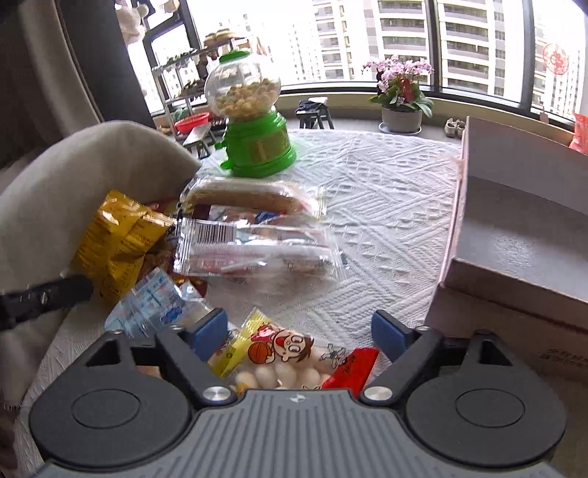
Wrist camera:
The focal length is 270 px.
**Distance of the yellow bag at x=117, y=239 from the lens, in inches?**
approximately 8.1 inches

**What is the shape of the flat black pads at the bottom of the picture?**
The flat black pads are round.

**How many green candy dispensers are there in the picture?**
There is one green candy dispenser.

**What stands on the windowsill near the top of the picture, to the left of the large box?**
It is a potted plant with pink flowers.

